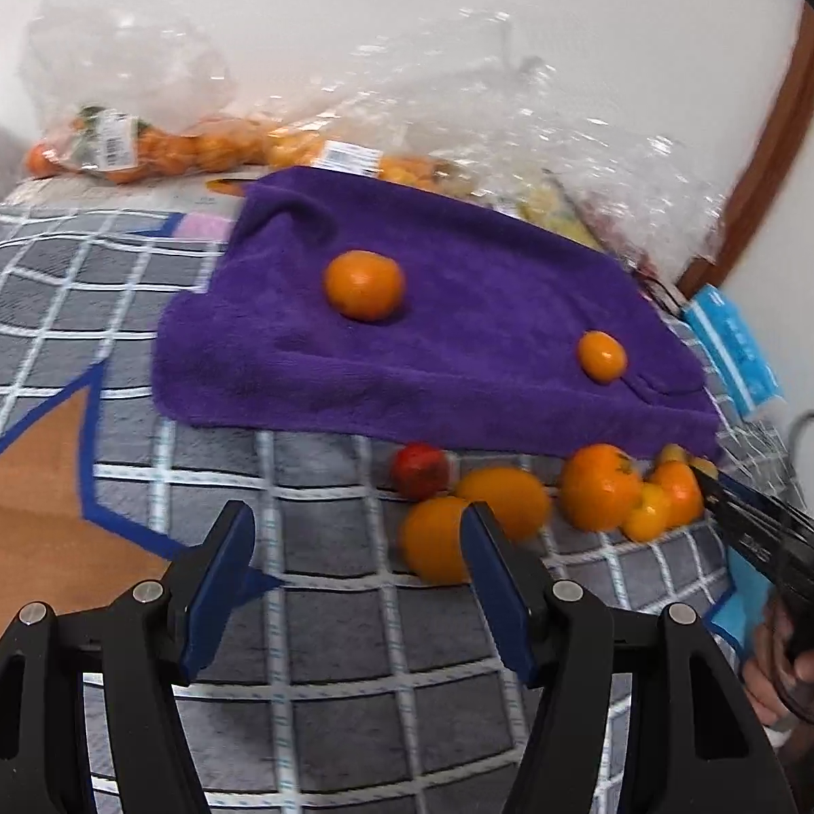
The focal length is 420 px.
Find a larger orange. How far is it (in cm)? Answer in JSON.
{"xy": [600, 481], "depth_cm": 16.6}
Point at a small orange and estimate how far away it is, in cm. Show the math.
Position in the image: (365, 285)
Endpoints: (324, 276), (403, 295)
Apparent size = √((403 - 324)² + (295 - 276)²) = 81 px
Physical size ≈ 4.4 cm
Depth = focal length · physical size / apparent size = 420 · 4.4 / 81 = 22.8 cm
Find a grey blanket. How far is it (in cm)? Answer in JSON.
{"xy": [355, 686], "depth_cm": 11.3}
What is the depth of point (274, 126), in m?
0.333
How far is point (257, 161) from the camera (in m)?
0.347
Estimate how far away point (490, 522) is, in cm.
9.6
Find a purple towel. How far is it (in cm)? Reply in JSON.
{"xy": [475, 364], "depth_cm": 23.1}
